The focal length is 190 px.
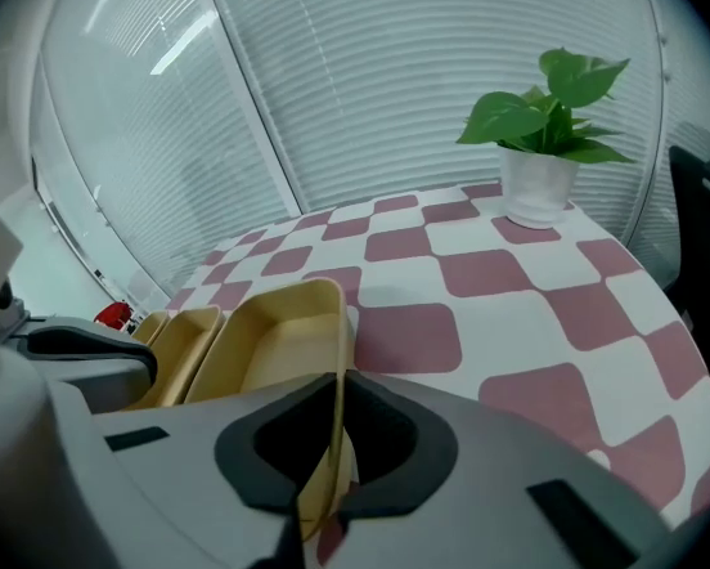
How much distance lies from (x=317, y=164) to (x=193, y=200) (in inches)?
16.67

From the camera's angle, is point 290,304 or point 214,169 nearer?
point 290,304

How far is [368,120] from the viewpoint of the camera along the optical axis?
311mm

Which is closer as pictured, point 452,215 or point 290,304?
point 290,304

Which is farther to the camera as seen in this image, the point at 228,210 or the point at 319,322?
the point at 228,210

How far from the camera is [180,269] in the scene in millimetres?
700

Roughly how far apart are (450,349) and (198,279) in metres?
0.478

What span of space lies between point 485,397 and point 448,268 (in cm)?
12.7

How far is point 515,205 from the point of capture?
196mm

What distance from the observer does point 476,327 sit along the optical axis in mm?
139

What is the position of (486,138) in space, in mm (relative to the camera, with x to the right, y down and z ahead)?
(106, -114, 114)

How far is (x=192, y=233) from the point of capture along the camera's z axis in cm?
55.3

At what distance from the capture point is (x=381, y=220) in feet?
1.007

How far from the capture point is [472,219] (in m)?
0.242

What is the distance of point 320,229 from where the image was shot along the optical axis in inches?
13.73

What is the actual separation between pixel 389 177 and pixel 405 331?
14.11 inches

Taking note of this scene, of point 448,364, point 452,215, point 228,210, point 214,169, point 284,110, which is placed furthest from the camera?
point 228,210

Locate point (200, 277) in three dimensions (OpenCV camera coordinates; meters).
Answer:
(-0.348, -0.013, 0.366)

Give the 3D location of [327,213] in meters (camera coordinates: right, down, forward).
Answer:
(-0.060, -0.155, 0.404)

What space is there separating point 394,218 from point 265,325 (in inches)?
9.67

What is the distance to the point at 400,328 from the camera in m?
0.160

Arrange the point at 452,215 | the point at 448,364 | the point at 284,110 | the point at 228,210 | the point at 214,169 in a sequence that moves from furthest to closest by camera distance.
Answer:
the point at 228,210 → the point at 214,169 → the point at 284,110 → the point at 452,215 → the point at 448,364

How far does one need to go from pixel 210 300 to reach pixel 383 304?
11.40 inches
